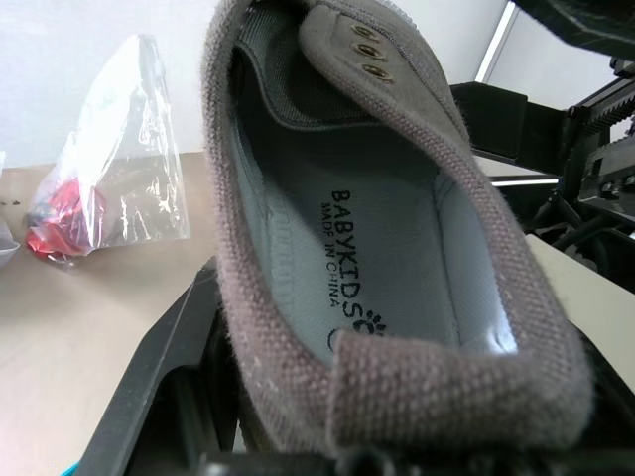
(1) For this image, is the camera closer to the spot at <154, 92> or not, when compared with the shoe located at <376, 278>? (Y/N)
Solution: N
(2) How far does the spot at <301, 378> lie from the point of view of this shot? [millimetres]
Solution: The depth is 58 millimetres.
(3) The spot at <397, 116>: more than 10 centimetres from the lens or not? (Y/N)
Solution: N
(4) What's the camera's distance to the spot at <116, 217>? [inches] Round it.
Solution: It's roughly 11 inches from the lens.
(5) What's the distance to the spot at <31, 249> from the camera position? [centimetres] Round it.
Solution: The camera is 33 centimetres from the spot at <31, 249>.
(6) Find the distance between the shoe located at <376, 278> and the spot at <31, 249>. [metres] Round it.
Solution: My estimate is 0.35 metres.
